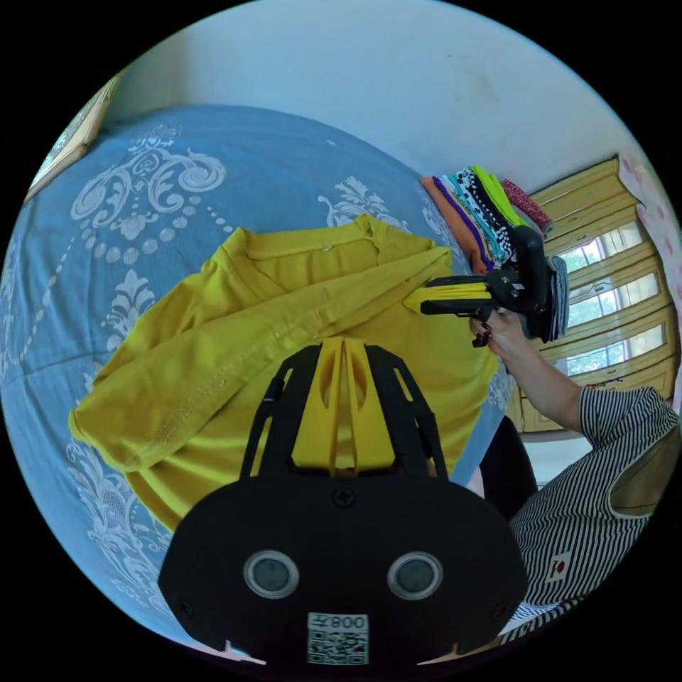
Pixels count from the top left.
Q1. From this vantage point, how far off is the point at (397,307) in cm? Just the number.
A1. 44.7

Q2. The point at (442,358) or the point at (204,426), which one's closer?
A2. point at (204,426)

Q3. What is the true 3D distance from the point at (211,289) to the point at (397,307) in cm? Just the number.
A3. 37.4

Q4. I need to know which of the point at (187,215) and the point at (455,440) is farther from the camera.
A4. point at (455,440)

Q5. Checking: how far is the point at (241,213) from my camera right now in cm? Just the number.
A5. 29.8

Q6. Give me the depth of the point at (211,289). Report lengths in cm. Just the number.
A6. 23.7

